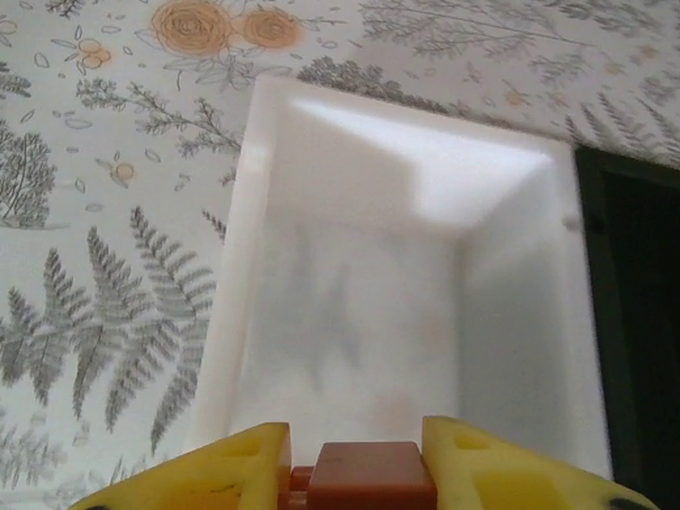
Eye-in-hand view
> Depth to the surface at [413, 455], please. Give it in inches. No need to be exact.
3 in.
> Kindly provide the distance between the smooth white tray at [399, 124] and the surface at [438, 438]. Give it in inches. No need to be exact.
5 in.
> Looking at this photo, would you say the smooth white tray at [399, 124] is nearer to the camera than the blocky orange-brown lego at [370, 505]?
No.
